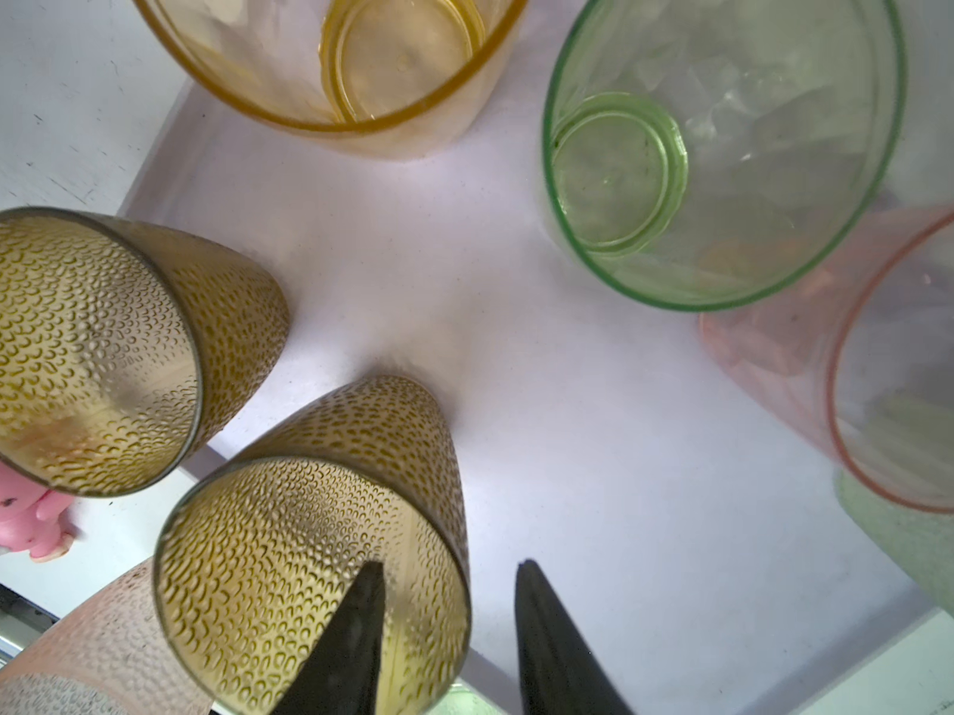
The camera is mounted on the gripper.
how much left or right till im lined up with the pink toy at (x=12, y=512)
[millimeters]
200 millimeters left.
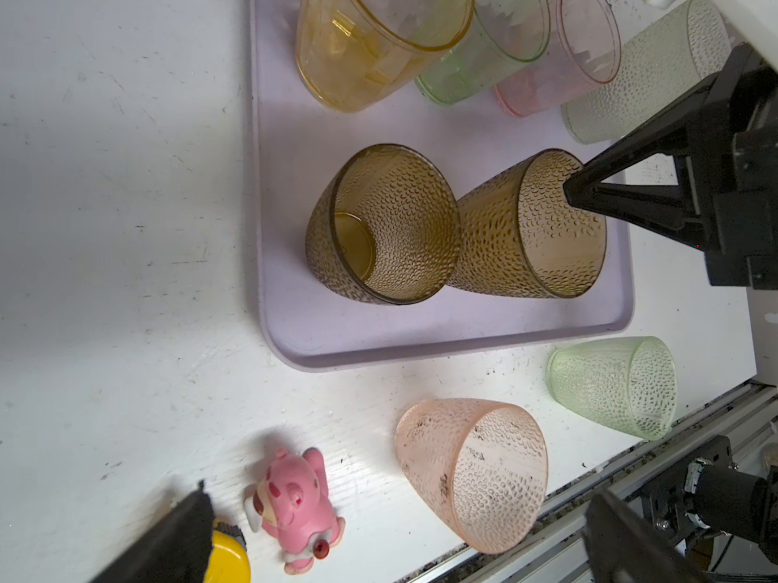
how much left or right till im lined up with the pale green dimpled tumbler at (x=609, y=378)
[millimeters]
161 millimeters right.
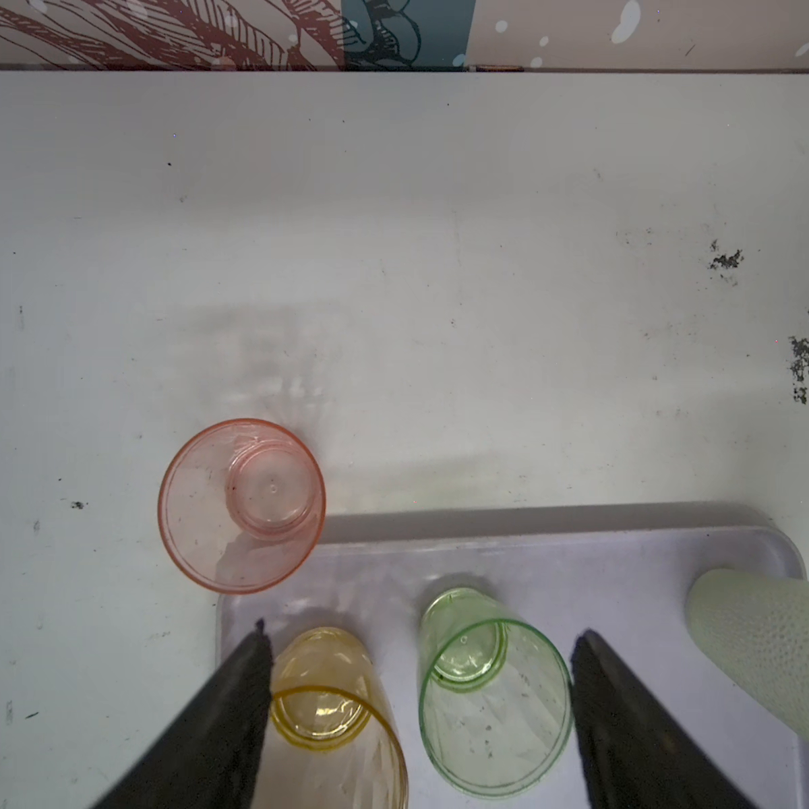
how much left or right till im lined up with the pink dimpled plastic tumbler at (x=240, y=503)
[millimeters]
106 millimeters left.
